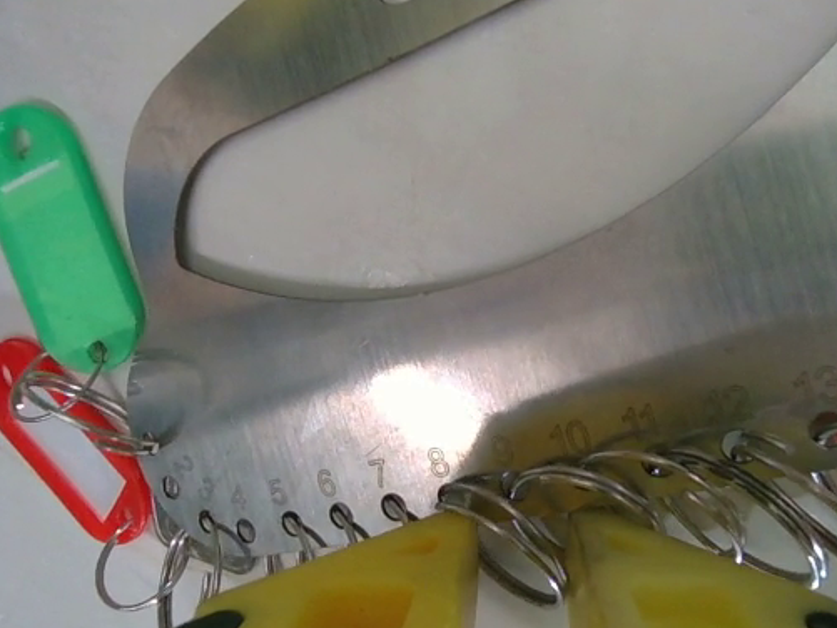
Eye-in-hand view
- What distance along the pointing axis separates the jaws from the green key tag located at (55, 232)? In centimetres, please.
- 3.7 centimetres.
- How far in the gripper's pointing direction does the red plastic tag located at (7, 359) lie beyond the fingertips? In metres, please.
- 0.040 metres.
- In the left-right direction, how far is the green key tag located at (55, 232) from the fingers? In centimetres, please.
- Left 8.2 centimetres.
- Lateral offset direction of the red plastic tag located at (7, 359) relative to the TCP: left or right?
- Left.
